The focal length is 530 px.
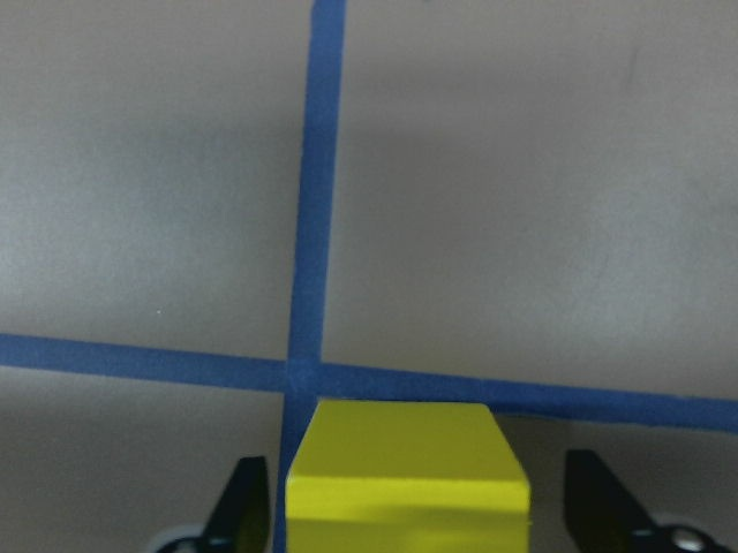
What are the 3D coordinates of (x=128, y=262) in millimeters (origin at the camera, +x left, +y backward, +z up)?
(74, -161, 4)

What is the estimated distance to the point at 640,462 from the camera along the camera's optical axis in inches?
6.31

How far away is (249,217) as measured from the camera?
0.159m

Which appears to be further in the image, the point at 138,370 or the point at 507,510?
the point at 138,370

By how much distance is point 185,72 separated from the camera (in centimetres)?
15.7

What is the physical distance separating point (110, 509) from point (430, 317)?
117mm

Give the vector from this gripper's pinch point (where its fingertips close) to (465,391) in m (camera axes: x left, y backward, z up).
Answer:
(-0.016, 0.000, 0.024)

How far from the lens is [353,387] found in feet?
0.530

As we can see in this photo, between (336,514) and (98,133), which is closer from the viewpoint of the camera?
(336,514)

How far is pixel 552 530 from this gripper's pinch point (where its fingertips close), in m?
0.047

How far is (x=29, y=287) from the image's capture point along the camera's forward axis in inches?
6.42

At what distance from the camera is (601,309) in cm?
15.8

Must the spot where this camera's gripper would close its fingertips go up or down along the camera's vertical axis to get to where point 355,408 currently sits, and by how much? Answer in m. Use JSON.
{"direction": "up", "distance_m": 0.020}

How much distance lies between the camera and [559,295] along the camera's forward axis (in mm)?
158

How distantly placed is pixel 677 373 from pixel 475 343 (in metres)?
0.061

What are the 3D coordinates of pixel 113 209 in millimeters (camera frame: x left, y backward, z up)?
(78, -161, 20)

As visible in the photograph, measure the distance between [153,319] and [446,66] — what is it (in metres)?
0.115

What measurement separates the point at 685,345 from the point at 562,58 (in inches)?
3.61

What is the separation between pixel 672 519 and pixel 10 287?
0.214m

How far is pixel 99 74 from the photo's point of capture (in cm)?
15.8

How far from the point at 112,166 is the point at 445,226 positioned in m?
0.101

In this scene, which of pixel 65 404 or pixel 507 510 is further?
pixel 65 404

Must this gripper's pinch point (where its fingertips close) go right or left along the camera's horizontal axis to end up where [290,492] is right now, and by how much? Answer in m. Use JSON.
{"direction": "left", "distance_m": 0.029}

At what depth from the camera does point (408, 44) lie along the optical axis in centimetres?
15.4

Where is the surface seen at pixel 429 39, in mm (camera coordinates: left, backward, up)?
(-16, -154, 68)
